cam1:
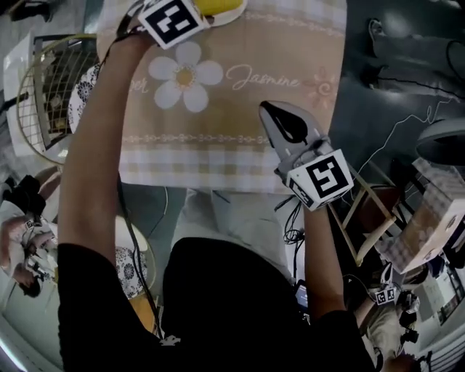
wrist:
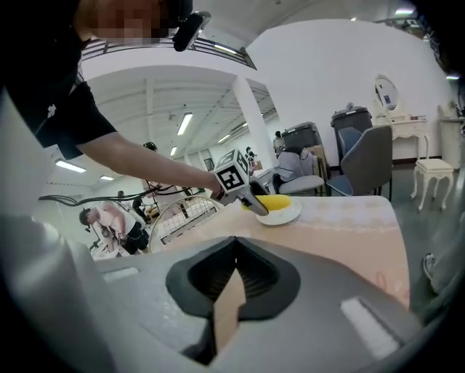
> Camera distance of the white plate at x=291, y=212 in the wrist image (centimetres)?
31 centimeters
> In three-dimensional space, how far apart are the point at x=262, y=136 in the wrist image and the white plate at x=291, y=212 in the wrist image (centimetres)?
170 centimeters
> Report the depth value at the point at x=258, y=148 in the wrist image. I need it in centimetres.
188 centimeters
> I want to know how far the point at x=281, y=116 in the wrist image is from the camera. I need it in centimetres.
216 centimeters
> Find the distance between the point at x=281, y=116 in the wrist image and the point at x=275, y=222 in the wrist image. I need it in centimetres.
264 centimeters
